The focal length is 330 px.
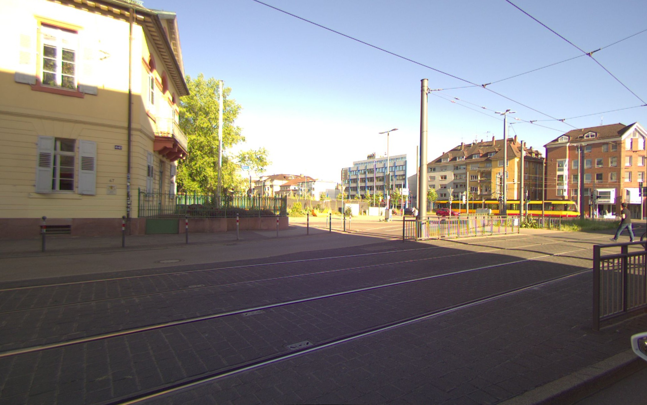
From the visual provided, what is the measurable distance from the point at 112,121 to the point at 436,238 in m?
13.8

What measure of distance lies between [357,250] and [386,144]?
25281mm

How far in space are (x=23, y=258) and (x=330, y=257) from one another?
7.74 m

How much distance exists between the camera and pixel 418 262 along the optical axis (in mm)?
7726

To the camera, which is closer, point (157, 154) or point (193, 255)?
point (193, 255)

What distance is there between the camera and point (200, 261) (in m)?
7.64

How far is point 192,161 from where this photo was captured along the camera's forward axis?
169 ft

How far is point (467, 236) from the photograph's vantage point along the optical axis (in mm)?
14556

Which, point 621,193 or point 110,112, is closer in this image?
point 110,112

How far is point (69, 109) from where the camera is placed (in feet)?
41.6

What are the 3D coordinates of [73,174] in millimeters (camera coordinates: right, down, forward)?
(-9728, -1113, 12803)

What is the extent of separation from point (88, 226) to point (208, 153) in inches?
1766

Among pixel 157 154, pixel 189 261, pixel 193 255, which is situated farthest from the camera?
pixel 157 154

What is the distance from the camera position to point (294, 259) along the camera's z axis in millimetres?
8068

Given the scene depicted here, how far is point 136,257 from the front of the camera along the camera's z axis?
8657 mm

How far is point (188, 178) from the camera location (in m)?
54.6

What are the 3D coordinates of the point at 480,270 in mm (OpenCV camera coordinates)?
(3347, 1352, 7171)

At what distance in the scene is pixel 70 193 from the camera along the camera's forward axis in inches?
501

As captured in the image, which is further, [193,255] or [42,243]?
[42,243]

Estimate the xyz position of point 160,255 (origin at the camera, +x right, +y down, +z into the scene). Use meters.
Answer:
(-4.50, 1.32, 9.04)

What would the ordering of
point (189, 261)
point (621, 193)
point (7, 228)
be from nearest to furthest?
point (189, 261) → point (7, 228) → point (621, 193)

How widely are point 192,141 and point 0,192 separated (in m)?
41.4

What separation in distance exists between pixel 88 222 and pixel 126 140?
136 inches
